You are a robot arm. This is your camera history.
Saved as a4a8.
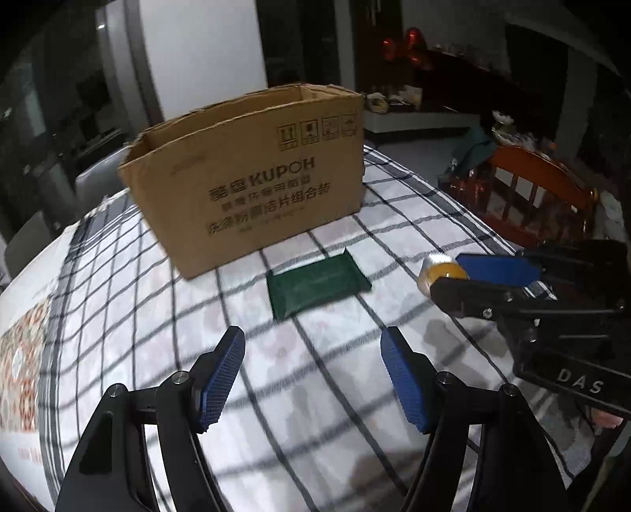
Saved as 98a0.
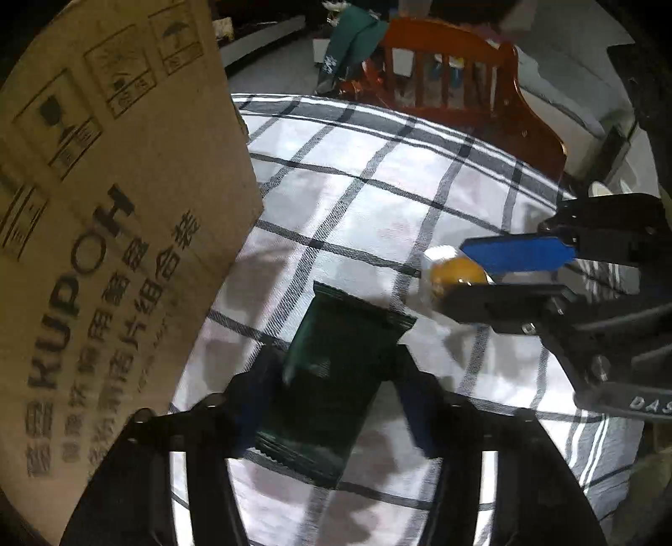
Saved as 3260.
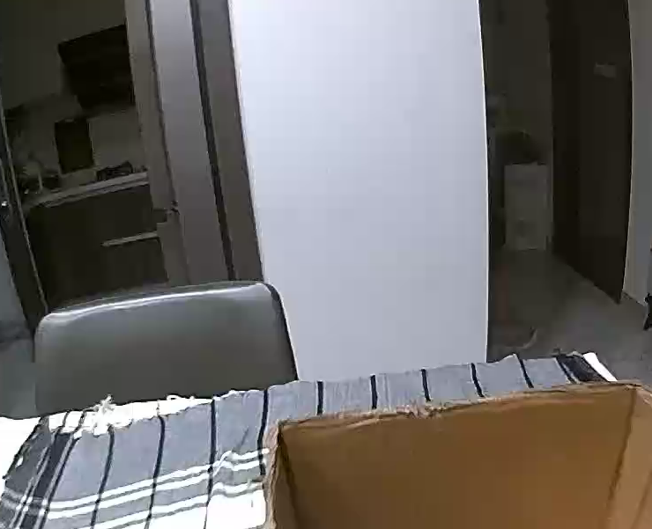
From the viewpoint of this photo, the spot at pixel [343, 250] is 1380 millimeters away.
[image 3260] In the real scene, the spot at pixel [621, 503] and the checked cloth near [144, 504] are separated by 407 millimeters, point to point.
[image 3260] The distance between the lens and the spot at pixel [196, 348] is 668 millimeters.
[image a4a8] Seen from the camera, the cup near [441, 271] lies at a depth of 128 millimeters.
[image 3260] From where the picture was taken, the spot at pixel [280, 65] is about 1236 millimeters away.
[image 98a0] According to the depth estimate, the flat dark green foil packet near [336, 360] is 128 millimeters from the camera.
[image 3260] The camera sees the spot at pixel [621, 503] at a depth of 308 millimeters.
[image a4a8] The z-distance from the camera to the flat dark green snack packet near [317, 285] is 221 millimeters.
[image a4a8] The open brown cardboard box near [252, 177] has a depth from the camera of 201 millimeters.
